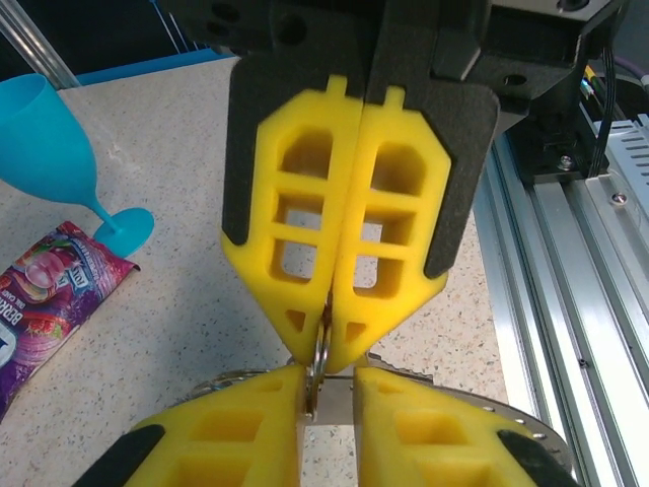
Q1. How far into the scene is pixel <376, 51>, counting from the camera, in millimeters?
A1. 72 mm

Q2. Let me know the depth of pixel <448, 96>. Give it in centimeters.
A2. 7.4 cm

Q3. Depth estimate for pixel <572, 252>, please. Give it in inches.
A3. 11.9 in

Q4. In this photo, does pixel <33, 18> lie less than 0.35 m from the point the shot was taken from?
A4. no

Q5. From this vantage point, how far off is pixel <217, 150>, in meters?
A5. 0.488 m

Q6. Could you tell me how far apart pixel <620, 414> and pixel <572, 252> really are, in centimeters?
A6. 11.9 cm

